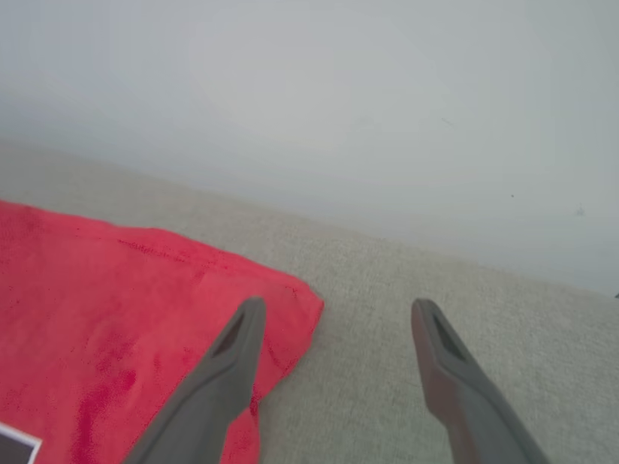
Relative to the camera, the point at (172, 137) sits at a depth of 0.431 m.
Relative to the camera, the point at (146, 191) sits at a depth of 0.326 m.
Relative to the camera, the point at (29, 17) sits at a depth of 0.363 m.
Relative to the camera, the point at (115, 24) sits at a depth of 0.342 m.
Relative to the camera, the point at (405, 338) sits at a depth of 0.233 m.
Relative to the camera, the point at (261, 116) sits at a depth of 0.372 m.
